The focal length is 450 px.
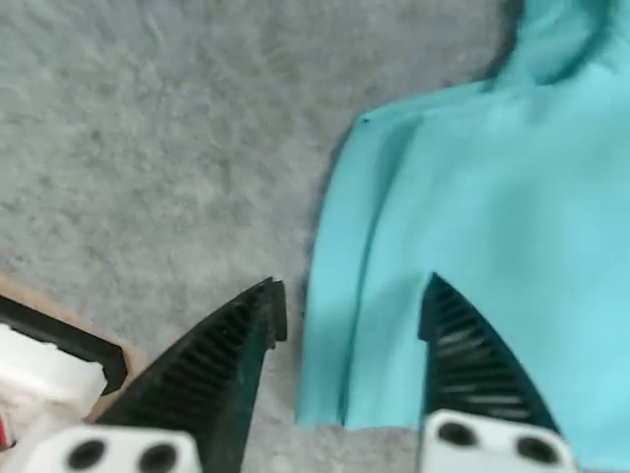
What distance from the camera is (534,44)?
0.343 feet

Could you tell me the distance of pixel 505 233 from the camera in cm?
12.6

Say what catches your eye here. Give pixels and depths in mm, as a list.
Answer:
- teal shirt [491, 246]: 129 mm

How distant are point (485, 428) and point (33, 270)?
0.424 feet

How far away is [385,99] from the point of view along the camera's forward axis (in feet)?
0.365

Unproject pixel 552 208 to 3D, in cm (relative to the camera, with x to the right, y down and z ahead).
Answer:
(6.6, -0.6, 12.2)

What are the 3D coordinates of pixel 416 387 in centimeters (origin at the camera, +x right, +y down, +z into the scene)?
(3.6, 5.2, 15.0)

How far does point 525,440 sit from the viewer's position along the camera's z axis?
0.074 metres

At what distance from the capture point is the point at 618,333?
0.139 m

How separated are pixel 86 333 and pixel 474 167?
0.130m

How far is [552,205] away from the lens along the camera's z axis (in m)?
0.122

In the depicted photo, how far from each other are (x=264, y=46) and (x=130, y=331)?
9.8 cm

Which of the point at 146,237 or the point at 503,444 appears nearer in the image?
the point at 503,444

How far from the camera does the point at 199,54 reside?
107 millimetres

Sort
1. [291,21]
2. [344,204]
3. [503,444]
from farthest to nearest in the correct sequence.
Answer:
[344,204], [291,21], [503,444]

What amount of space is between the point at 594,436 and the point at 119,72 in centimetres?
18.8

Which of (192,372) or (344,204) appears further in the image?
(344,204)

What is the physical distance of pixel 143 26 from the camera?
0.342ft
